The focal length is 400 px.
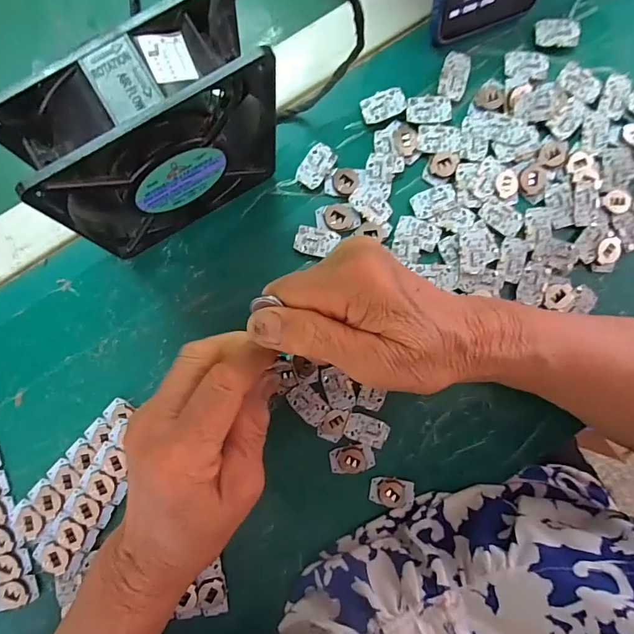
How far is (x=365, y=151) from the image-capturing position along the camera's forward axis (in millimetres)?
286

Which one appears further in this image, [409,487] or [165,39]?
[409,487]

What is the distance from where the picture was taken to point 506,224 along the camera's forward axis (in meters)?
0.295

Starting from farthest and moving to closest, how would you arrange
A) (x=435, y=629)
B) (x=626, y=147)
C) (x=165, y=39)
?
1. (x=626, y=147)
2. (x=435, y=629)
3. (x=165, y=39)

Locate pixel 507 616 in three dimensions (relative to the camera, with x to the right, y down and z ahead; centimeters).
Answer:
(9.5, 15.4, 21.0)

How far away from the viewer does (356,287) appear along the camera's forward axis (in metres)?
0.178

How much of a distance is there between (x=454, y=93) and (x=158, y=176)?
0.214m

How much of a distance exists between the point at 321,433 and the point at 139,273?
164 millimetres

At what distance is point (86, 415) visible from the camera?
0.258m

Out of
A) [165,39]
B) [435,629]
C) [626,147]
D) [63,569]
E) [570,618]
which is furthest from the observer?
[626,147]

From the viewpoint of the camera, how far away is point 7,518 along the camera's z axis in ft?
0.797

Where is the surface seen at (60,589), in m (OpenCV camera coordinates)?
(-0.170, 0.180, 0.244)

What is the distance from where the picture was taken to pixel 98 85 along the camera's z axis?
15.4 centimetres

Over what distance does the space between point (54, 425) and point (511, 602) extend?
0.290 metres

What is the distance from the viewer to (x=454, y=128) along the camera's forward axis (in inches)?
11.55

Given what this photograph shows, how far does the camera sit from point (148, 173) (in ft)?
0.621

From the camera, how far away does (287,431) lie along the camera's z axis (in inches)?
11.20

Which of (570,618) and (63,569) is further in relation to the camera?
(63,569)

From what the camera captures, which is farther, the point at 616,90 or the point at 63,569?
the point at 616,90

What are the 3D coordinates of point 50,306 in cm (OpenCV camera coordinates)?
(-18.2, -0.6, 25.9)

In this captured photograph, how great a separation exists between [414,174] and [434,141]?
0.083 ft

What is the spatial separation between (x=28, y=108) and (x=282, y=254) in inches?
6.20

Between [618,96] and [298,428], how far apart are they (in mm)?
319
